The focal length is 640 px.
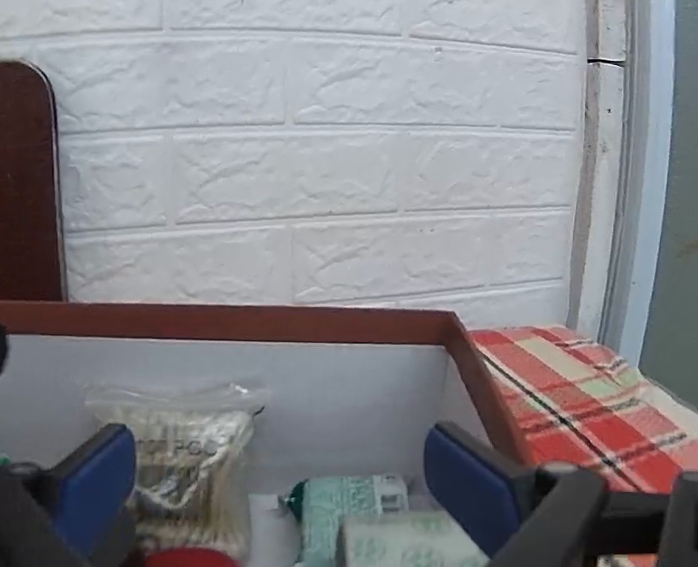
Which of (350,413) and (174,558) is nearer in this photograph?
(174,558)

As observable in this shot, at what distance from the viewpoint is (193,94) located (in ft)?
1.444

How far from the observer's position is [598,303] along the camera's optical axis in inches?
24.24

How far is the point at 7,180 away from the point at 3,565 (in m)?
0.390

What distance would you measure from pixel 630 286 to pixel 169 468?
504 mm

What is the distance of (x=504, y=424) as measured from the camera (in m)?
0.199

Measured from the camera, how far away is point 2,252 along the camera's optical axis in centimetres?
39.8

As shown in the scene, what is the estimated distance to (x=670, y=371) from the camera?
683 mm

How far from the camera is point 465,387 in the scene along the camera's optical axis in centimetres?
24.9

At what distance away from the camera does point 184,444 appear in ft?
0.839

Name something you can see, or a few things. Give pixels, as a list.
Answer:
- small green packet [346, 503]

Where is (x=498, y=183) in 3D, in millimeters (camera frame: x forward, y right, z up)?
(554, 134, 89)

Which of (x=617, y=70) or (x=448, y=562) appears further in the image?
(x=617, y=70)

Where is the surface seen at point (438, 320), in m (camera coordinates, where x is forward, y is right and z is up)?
(0.280, 0.040, -0.016)

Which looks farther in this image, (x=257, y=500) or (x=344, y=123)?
(x=344, y=123)

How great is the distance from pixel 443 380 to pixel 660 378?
20.36 inches

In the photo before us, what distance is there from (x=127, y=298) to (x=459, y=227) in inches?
11.22

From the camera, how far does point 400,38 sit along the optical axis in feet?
1.594
